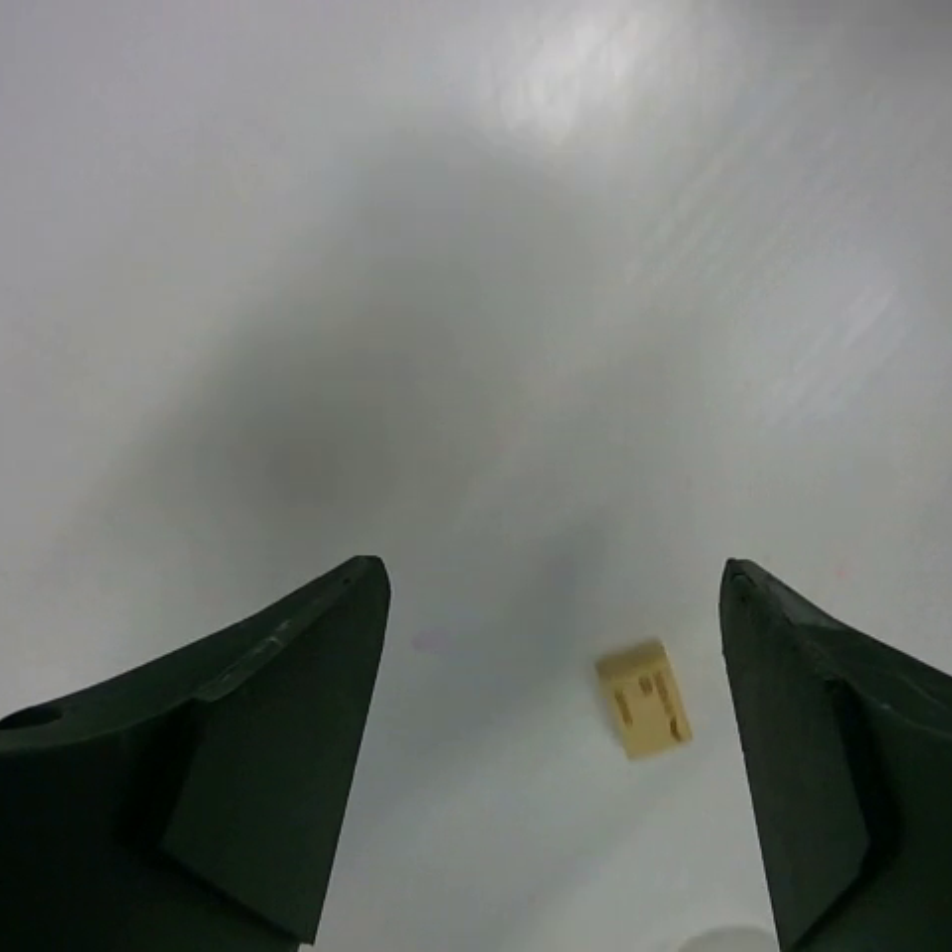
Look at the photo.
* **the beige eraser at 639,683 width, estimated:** 21 mm
